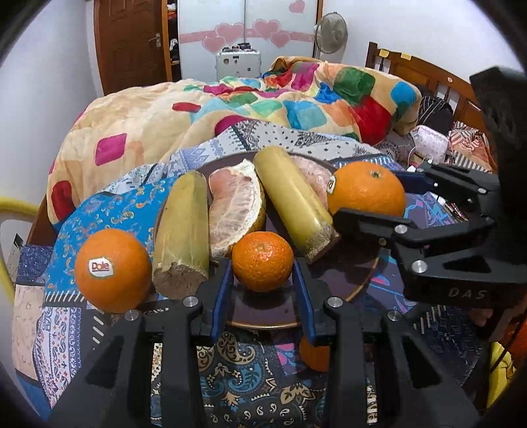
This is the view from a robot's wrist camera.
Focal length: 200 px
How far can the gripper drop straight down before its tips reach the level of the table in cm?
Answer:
1.9 cm
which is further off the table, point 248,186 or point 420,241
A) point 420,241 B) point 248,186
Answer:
A)
